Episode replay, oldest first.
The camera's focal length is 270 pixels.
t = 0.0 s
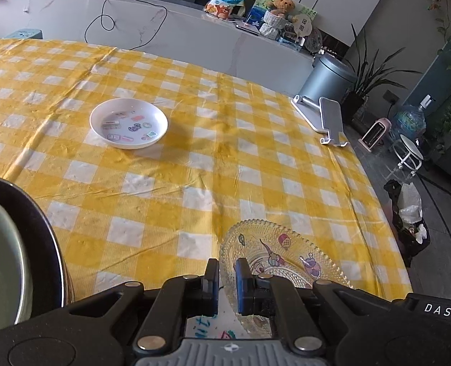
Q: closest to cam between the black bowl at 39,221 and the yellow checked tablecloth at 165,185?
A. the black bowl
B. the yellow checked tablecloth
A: A.
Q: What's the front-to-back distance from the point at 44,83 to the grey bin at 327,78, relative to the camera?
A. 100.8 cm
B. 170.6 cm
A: A.
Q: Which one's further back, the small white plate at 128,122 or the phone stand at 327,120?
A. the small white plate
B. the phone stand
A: B.
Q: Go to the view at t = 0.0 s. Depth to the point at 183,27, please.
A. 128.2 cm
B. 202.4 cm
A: A.
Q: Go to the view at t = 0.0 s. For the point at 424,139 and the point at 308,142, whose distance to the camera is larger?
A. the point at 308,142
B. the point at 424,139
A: B.
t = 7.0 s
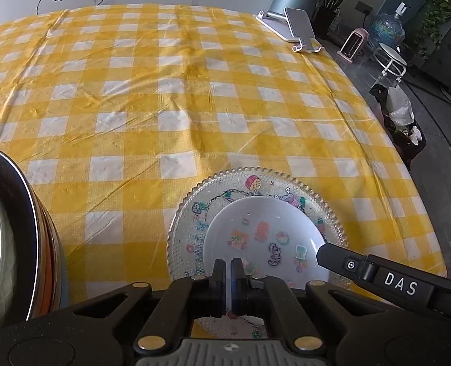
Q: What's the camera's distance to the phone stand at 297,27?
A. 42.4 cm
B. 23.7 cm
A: A.
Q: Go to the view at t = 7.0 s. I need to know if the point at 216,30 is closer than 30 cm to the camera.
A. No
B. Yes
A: A.
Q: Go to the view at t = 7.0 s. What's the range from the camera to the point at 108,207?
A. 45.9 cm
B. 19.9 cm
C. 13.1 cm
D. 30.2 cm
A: B.
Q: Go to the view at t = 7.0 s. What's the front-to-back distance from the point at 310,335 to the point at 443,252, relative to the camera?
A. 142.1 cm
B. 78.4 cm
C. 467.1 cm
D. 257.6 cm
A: B.
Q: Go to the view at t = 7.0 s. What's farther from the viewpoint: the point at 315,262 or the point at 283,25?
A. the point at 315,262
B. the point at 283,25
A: B.
